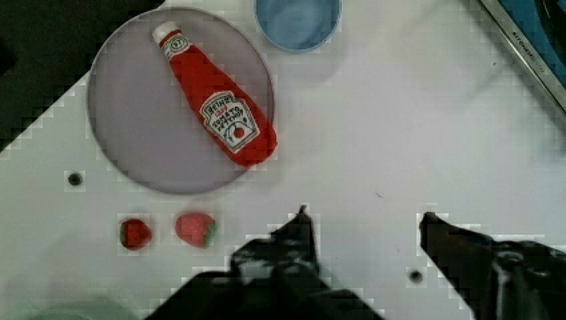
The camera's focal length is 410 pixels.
**How far does the ketchup at x=218, y=111 lie from the point of view of this shot? Round it. Tell me briefly.**
The depth is 49 cm.

**What's the camera depth reading for the plate at x=126, y=134? Round it. Tell me briefly.**
The camera is 56 cm from the plate at x=126, y=134.

**For this image, determine the depth of pixel x=406, y=223. Round it. Tell me briefly.**
Approximately 56 cm.

**Checking: how far is pixel x=124, y=294 from my camera right now? Round it. Tell me briefly.**
That's 56 cm.

**What's the camera's distance to pixel x=42, y=91? Round it. Tell me briefly.**
That's 101 cm.

**Tell me the distance from the camera to pixel x=421, y=270. Round it. Tell me briefly.**
About 56 cm.

